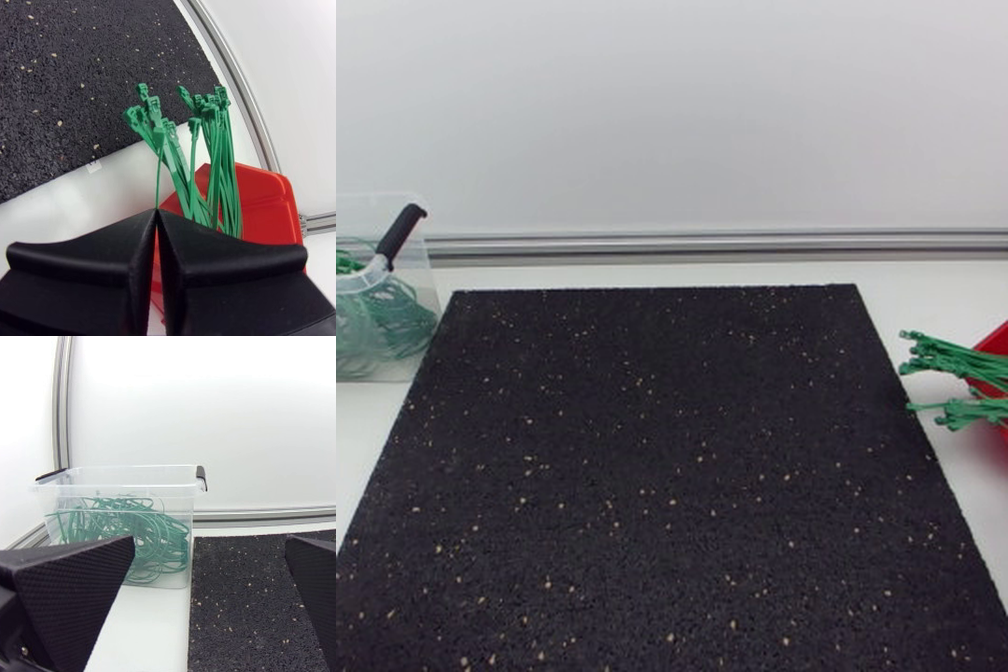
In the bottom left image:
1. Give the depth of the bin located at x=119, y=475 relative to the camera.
481 millimeters
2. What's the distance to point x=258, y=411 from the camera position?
551 millimeters
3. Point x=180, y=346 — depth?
526 millimeters
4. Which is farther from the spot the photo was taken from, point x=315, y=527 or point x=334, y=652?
point x=315, y=527
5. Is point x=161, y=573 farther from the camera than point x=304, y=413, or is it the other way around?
point x=304, y=413
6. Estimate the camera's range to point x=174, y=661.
229 millimeters
